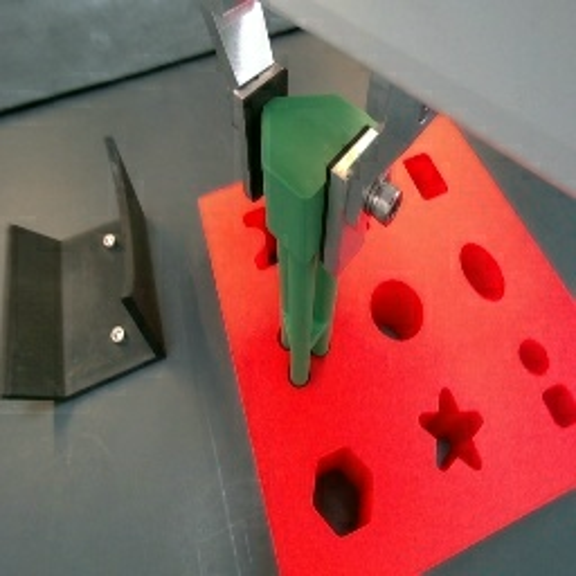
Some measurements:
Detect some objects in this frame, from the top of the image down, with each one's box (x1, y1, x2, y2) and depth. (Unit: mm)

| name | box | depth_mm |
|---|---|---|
| red shape sorting board | [200, 117, 576, 576] | 222 |
| black angled bracket | [2, 137, 164, 400] | 289 |

